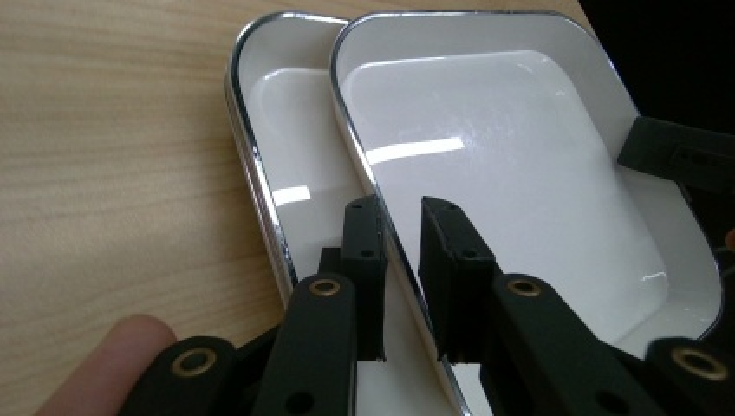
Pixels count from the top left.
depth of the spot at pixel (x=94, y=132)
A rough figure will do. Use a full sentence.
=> The spot at pixel (x=94, y=132) appears at a camera distance of 4 inches.
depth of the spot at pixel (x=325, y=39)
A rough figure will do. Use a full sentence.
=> The spot at pixel (x=325, y=39) appears at a camera distance of 5 inches.
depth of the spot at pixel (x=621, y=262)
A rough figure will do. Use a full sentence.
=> The spot at pixel (x=621, y=262) appears at a camera distance of 7 inches.
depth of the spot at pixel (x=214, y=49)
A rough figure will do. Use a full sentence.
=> The spot at pixel (x=214, y=49) appears at a camera distance of 5 inches.
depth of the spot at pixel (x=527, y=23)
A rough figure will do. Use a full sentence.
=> The spot at pixel (x=527, y=23) appears at a camera distance of 7 inches.
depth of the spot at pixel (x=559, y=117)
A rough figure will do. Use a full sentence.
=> The spot at pixel (x=559, y=117) appears at a camera distance of 7 inches.
